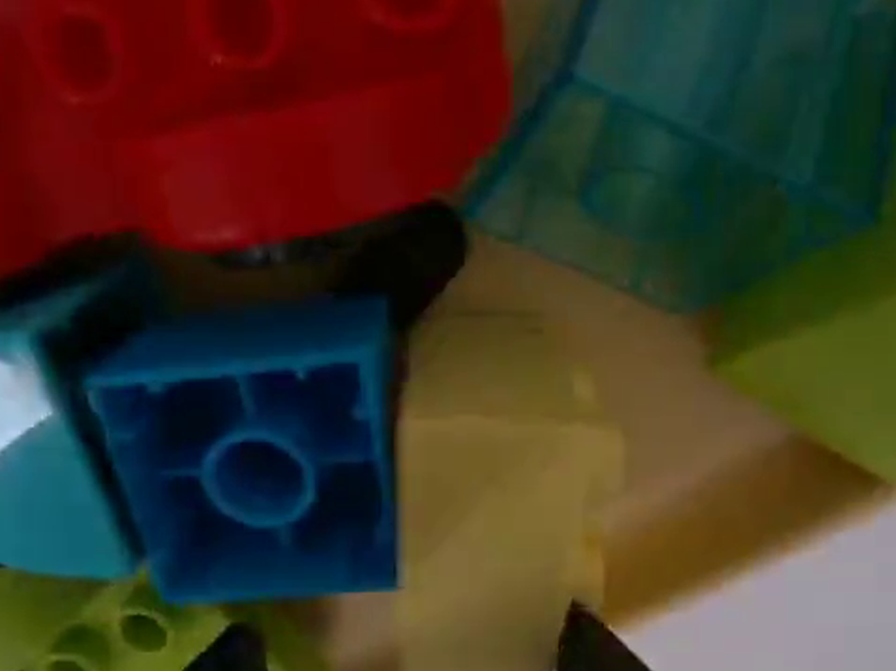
Prompt: If the image were rotated 90 degrees clockwise, would the pale yellow block at pixel x=488, y=516 be above or below the blue brick at pixel x=248, y=456?
1: below
2: above
Response: 1

Prompt: If this photo were flipped top to bottom, would the blue brick at pixel x=248, y=456 appear to the left or right of the pale yellow block at pixel x=488, y=516?
1: right
2: left
Response: 2

